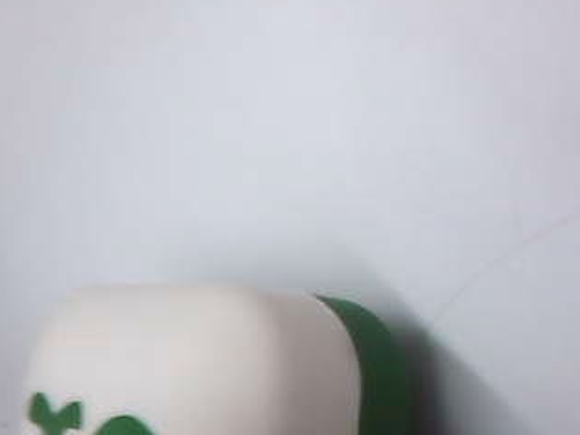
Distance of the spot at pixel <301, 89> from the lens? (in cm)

23.4 centimeters

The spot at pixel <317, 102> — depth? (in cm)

22.8 centimeters

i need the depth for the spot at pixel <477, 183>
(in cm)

18.8 centimeters

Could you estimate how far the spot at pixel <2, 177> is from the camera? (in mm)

350 millimeters

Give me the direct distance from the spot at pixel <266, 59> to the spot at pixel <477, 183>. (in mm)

86 millimeters

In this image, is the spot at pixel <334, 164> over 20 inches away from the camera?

no

